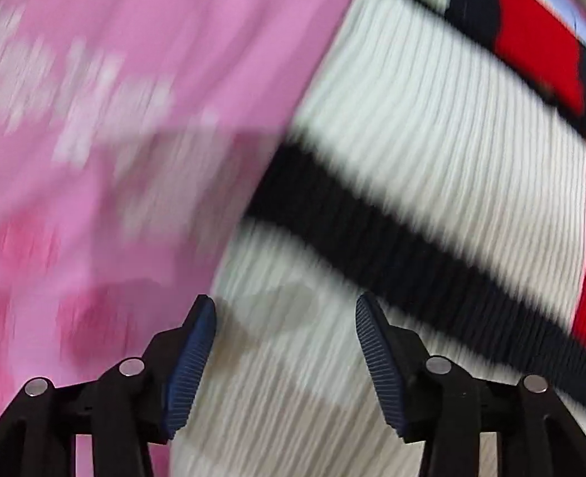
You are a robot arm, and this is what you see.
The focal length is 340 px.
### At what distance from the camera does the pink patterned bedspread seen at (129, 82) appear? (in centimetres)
14.6

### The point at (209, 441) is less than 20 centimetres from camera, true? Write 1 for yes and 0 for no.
1

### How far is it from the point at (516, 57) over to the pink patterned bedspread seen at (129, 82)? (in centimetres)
25.6

